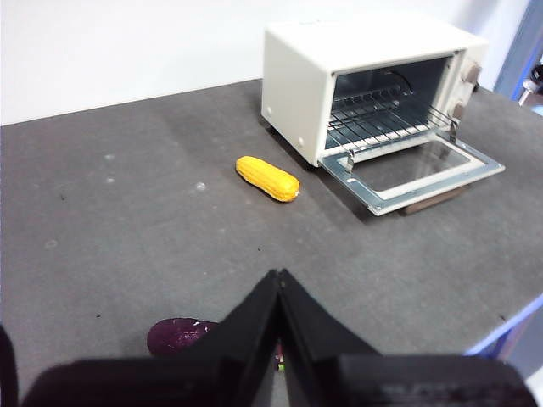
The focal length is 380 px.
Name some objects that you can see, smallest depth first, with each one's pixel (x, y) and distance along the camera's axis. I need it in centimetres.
purple eggplant: [169, 337], 40.0 cm
yellow corn cob: [281, 185], 60.9 cm
white toaster oven: [378, 103], 83.4 cm

